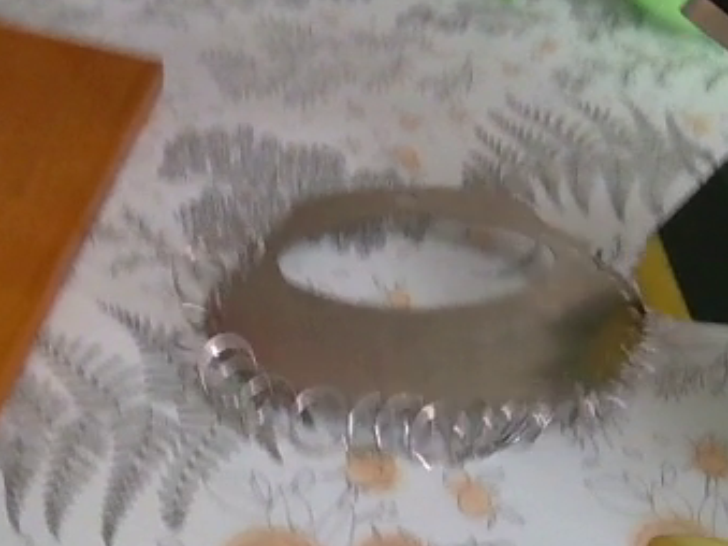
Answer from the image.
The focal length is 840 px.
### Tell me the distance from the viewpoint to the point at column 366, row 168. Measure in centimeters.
41 cm.

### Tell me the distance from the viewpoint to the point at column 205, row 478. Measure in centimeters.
29 cm.

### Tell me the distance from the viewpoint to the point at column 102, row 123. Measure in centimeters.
37 cm.

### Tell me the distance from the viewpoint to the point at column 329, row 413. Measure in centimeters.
32 cm.

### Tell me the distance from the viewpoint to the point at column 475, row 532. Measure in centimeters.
30 cm.

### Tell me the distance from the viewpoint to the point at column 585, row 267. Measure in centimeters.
37 cm.

